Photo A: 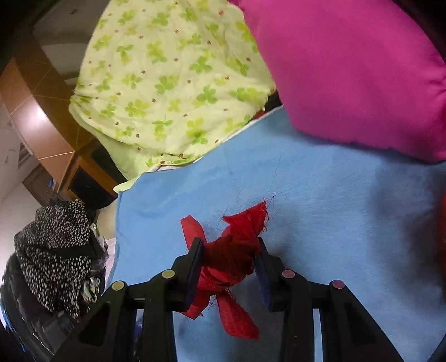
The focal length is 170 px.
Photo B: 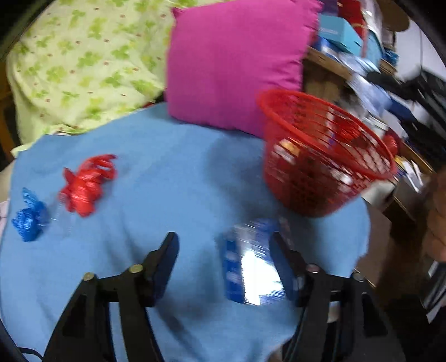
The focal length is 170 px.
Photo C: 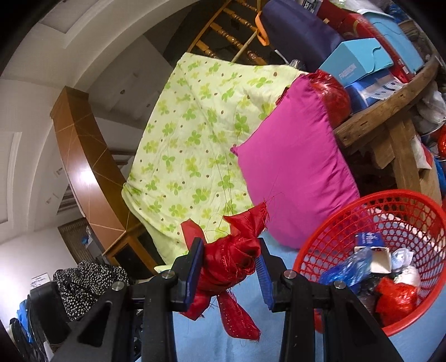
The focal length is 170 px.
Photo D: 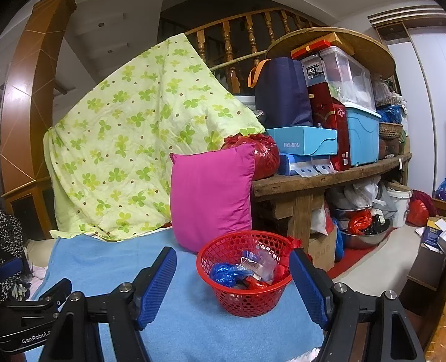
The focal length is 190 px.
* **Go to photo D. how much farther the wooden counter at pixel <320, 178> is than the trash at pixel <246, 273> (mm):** 301
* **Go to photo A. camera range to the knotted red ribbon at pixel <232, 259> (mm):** 115
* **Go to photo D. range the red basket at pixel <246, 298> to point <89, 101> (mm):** 1492
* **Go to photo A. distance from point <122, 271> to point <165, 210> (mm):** 251
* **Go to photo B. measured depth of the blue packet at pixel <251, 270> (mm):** 143
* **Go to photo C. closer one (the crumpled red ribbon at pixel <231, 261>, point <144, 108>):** crumpled red ribbon at pixel <231, 261>
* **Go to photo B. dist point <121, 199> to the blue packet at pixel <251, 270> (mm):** 234
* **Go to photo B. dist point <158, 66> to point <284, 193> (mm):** 807
